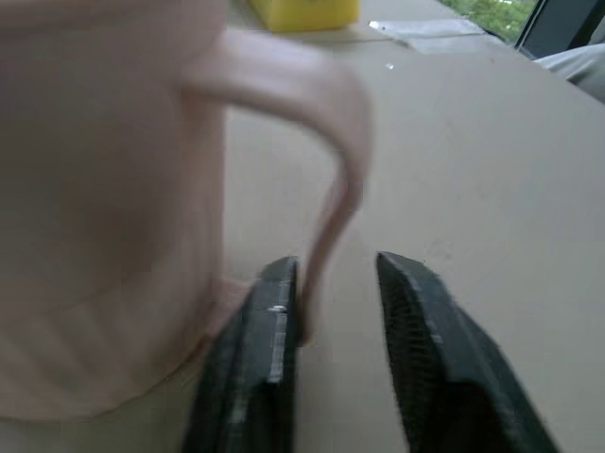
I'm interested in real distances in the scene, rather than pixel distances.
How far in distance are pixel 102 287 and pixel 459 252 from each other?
125mm

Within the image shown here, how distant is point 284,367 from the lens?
63 mm

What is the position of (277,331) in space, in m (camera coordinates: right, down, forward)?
(-0.004, 0.019, 0.067)

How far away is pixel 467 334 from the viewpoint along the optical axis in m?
0.067

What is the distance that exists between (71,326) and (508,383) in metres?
0.077

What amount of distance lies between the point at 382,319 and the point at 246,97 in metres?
0.066

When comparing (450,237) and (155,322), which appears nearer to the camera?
(155,322)

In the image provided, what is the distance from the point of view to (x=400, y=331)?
0.260 feet

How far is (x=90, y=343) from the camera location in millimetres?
72

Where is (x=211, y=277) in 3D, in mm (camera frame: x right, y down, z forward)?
(-23, 14, 101)

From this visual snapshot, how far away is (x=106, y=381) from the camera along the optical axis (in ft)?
0.273

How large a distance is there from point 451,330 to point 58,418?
92 mm

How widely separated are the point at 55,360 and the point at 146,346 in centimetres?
2.1

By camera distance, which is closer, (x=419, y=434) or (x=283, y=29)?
(x=419, y=434)

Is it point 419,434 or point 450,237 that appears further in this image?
point 450,237

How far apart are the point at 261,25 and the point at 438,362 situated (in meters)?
0.269

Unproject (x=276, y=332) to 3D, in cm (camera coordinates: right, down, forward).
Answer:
(-0.4, 1.9, 6.7)

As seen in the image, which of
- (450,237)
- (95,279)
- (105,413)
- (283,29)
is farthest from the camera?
(283,29)

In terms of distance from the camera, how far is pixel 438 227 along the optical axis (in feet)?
0.493

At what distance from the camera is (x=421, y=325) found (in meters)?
0.070

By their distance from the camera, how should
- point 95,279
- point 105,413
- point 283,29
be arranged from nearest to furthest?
point 95,279 → point 105,413 → point 283,29

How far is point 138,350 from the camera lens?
90mm

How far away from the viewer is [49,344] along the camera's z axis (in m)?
0.068
